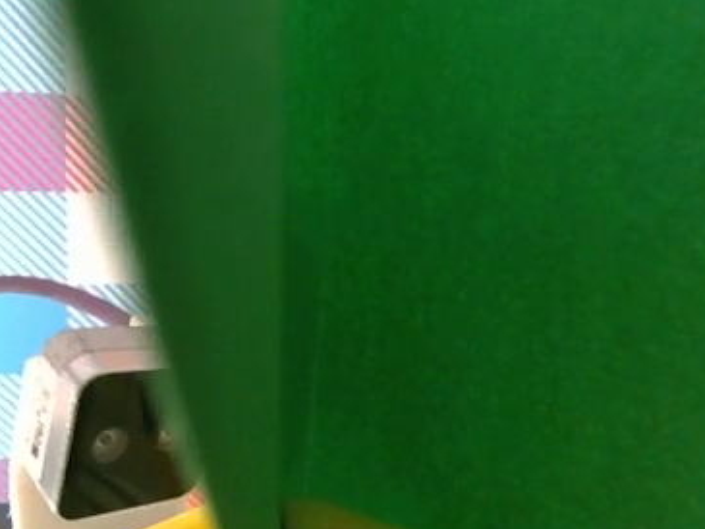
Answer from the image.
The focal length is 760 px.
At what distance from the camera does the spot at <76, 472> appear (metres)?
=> The depth is 0.172 metres.
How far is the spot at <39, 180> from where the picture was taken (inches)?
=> Somewhere near 25.0 inches.
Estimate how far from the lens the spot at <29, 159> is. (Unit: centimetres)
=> It's roughly 62.9 centimetres from the lens.
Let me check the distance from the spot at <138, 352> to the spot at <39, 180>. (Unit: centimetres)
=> Somewhere around 51.9 centimetres.
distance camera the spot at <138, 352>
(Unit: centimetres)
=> 17.7 centimetres, roughly.
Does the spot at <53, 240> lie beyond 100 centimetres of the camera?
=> No
